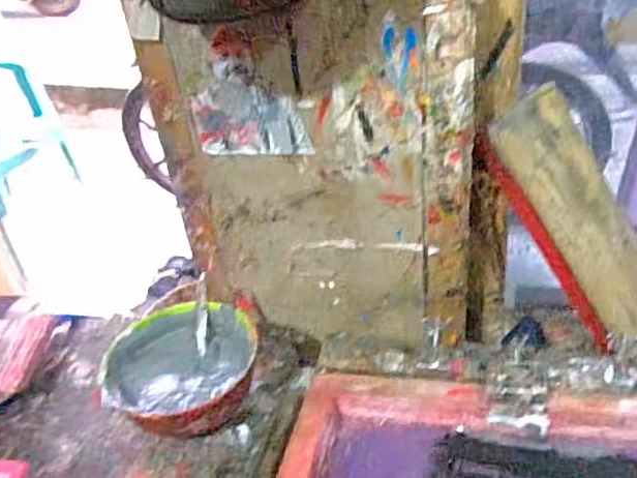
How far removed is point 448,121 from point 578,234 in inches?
9.72

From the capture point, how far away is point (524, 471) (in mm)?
587

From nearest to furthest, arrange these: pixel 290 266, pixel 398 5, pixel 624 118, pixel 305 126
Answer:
pixel 398 5
pixel 305 126
pixel 290 266
pixel 624 118

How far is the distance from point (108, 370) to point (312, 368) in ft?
0.783

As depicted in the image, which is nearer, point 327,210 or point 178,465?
point 178,465

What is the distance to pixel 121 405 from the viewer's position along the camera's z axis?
626 mm

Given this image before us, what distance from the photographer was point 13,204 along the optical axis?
6.907ft

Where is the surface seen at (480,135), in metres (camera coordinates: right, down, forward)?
(0.199, -0.128, 0.723)

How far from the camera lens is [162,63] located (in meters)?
0.698

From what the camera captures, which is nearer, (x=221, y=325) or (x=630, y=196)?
(x=221, y=325)

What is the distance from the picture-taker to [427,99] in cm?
65.6

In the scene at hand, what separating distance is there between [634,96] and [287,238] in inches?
60.62

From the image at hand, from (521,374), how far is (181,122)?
49.1cm

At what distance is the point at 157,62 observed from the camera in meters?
0.696

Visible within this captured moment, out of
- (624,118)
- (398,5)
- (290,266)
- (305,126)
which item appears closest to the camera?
(398,5)

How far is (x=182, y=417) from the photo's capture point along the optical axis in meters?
0.622

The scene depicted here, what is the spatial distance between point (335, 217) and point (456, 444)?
1.029 ft

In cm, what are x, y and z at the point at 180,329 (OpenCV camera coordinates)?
(-16.6, 10.9, 73.1)

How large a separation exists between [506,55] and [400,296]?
0.332 m

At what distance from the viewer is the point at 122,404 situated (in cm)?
62.8

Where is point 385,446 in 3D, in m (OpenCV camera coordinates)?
(0.073, 0.227, 0.650)

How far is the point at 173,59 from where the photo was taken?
2.273 feet

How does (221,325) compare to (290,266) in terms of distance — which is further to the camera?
(290,266)
